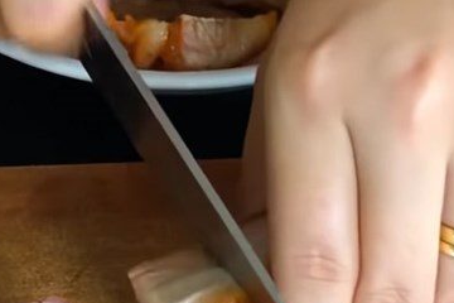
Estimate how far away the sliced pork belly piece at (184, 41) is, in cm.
48.5
